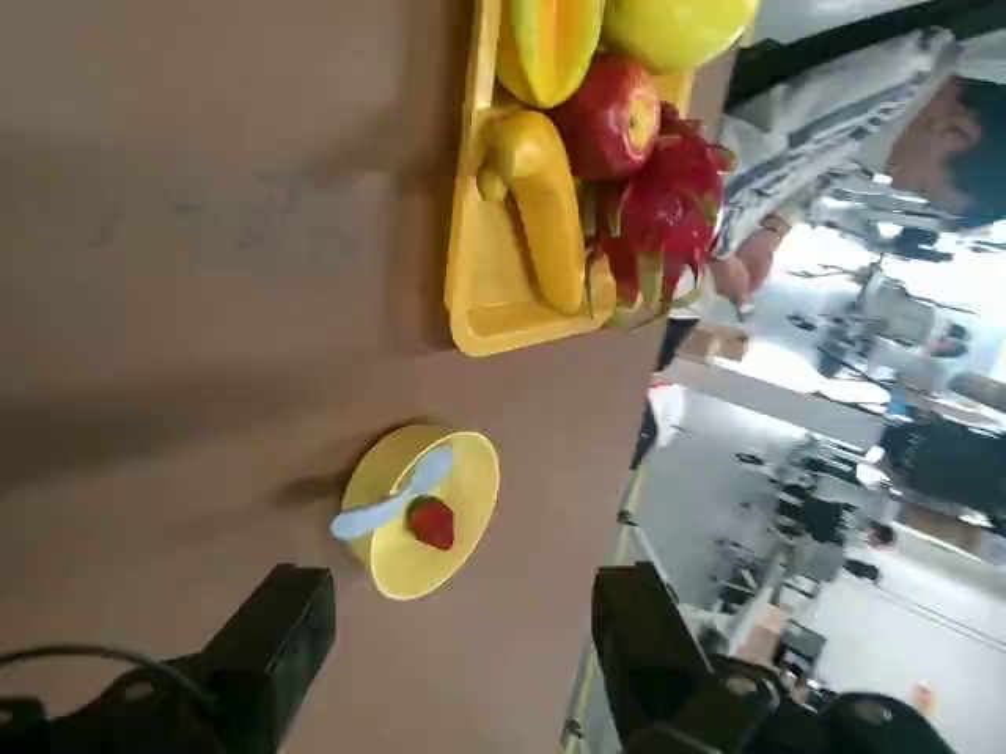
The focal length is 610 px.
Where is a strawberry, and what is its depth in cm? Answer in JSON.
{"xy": [433, 523], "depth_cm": 43.2}
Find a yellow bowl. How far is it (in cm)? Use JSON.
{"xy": [458, 479], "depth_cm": 44.5}
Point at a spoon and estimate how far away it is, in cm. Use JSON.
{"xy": [363, 520], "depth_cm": 32.1}
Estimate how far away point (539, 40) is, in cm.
32.7
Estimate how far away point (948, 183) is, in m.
0.738
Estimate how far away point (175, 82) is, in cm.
24.3
